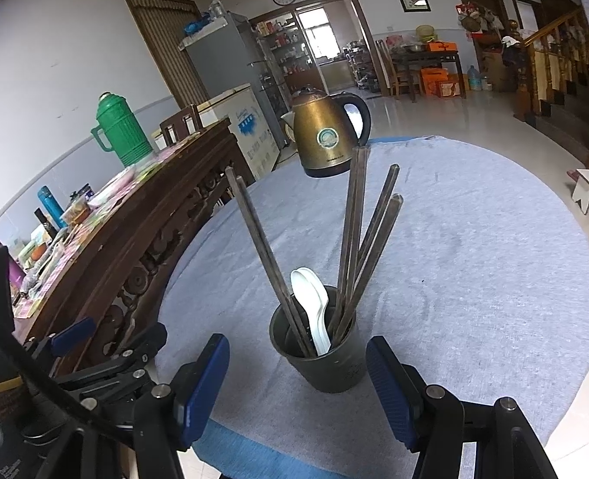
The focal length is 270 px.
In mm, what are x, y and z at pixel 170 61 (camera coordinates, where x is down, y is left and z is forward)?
(-1877, 1257, 2075)

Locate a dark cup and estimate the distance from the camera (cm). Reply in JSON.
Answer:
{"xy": [326, 366], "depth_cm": 21.1}

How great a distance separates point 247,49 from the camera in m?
2.339

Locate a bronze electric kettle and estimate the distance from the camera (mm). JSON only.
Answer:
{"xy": [328, 135], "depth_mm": 608}

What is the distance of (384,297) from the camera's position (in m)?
0.338

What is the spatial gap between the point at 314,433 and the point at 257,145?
2.277 m

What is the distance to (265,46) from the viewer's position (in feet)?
10.260

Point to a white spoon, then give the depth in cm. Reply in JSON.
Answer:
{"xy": [315, 309], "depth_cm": 24.5}

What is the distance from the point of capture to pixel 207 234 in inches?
26.26

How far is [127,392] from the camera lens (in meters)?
0.099

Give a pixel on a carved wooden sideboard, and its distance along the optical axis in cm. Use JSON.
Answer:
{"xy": [126, 258], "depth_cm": 47.5}

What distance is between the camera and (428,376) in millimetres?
234

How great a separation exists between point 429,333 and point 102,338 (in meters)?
0.538

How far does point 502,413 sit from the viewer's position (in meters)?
0.056

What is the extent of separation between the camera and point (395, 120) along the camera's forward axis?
2.696 metres

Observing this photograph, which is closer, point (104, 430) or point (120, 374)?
point (104, 430)

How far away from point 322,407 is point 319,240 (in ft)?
0.959

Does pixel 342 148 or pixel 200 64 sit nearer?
pixel 342 148

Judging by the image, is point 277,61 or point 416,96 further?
point 277,61

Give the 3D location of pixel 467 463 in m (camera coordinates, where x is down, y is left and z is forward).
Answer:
(0.206, -0.168, 0.142)

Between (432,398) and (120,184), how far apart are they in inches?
32.92
